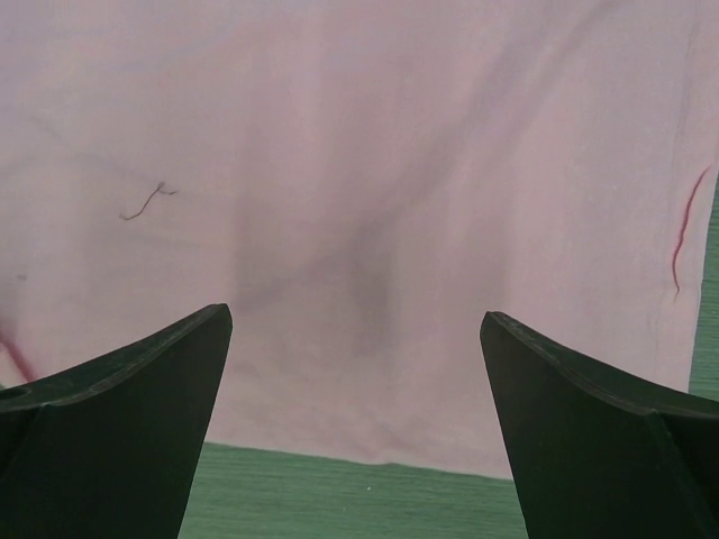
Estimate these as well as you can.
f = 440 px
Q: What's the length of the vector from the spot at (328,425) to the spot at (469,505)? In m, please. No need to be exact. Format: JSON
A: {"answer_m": 0.09}
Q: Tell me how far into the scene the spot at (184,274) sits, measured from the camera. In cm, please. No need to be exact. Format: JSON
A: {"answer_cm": 24}
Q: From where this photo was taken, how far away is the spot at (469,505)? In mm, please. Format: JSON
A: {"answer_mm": 247}
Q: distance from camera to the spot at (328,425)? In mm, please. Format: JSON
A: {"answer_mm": 246}
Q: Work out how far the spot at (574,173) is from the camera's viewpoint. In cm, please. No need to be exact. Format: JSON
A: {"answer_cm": 25}
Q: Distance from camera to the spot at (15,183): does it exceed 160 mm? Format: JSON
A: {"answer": true}
